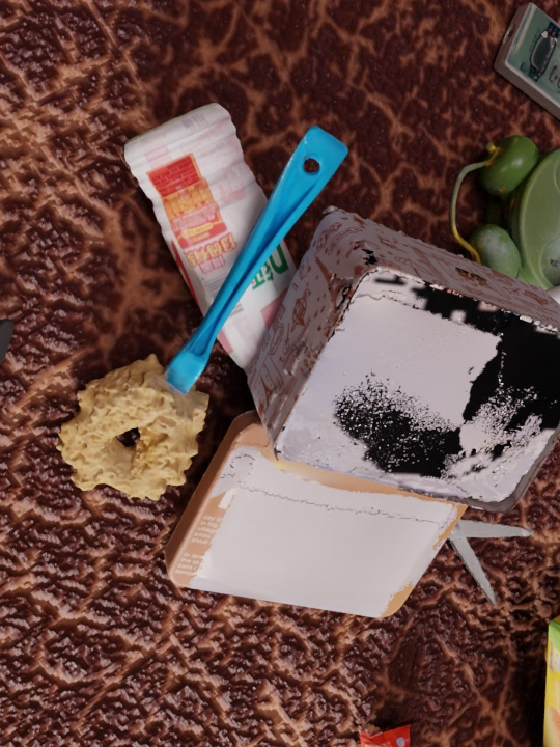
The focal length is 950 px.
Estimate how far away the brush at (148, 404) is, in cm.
55.0
